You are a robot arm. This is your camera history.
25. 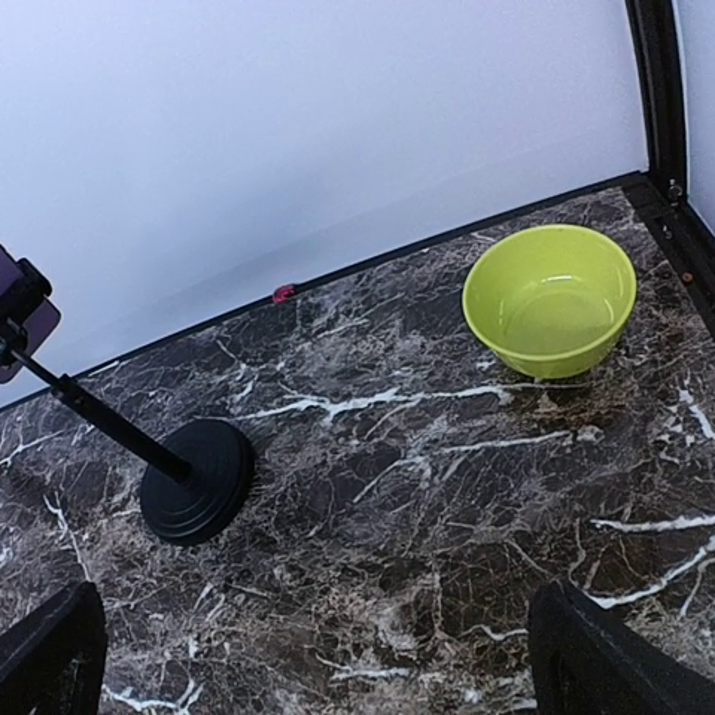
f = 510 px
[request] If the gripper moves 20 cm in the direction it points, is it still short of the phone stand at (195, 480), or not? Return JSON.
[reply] {"answer": true}
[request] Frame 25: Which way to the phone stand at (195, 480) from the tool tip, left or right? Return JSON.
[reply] {"answer": "left"}
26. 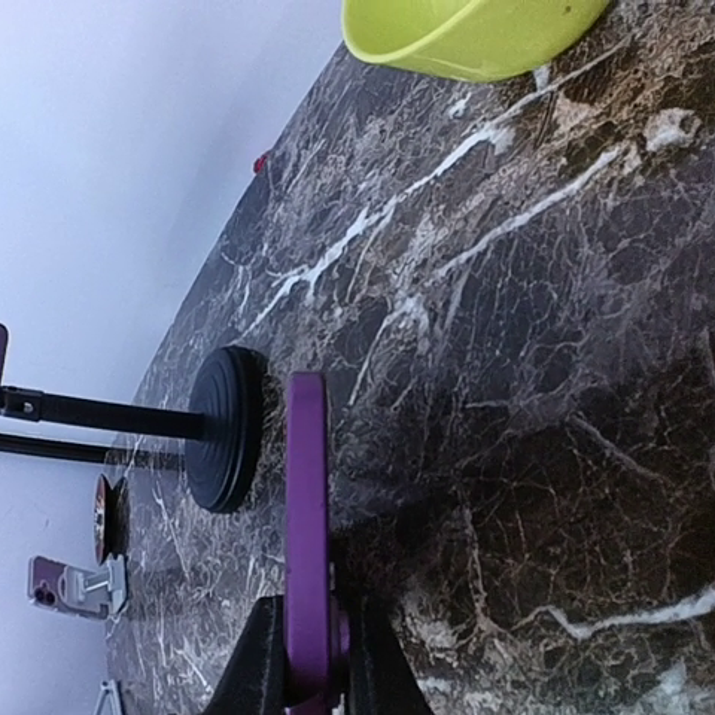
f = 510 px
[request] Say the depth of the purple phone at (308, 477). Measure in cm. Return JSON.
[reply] {"answer_cm": 8.8}
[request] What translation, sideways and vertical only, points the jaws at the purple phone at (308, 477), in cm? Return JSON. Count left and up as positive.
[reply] {"left_cm": 0.2, "up_cm": 3.1}
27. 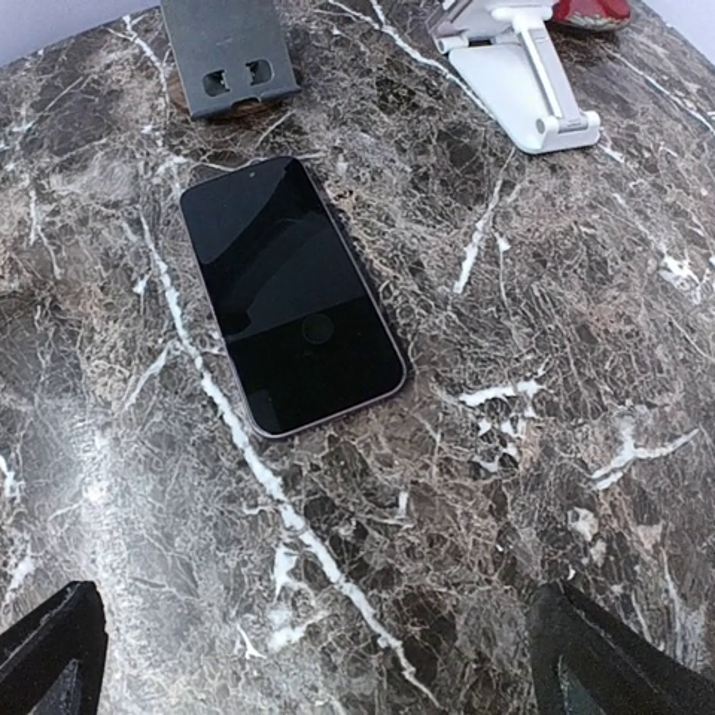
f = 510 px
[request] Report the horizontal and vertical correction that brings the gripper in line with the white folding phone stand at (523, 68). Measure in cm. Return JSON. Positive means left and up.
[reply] {"left_cm": -13.6, "up_cm": 13.9}
